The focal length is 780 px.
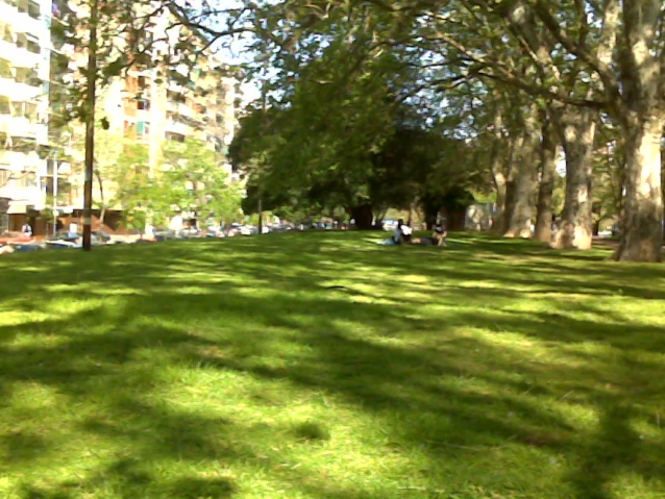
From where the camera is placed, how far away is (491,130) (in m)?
39.2

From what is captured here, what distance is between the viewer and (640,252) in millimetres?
16939

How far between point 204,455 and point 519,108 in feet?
79.0

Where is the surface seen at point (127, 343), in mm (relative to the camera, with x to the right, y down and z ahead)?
(-1654, 757, 6247)

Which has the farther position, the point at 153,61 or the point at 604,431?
the point at 153,61

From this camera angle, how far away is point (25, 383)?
4.97 metres

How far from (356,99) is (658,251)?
298 inches

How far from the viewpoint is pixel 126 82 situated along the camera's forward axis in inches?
655

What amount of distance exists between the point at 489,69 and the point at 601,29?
10.5ft

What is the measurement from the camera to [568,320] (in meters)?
8.21

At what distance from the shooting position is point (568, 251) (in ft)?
72.1

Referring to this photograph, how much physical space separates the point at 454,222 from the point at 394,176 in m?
14.4

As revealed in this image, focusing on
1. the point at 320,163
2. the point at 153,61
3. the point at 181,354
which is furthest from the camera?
the point at 320,163

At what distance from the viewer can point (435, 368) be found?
5.79 metres

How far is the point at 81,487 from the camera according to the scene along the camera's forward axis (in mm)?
3375

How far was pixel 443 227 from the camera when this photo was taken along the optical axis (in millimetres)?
24775

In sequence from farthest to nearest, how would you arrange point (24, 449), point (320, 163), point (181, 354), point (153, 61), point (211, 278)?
1. point (320, 163)
2. point (153, 61)
3. point (211, 278)
4. point (181, 354)
5. point (24, 449)

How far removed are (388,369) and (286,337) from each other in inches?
53.5

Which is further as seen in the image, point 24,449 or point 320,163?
point 320,163

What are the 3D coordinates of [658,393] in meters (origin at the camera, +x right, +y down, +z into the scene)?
(2.16, 0.95, 5.23)

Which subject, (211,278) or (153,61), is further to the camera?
(153,61)

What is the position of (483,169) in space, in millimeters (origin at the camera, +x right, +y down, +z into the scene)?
(9324, -4975, 48301)

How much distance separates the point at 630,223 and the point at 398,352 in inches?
486
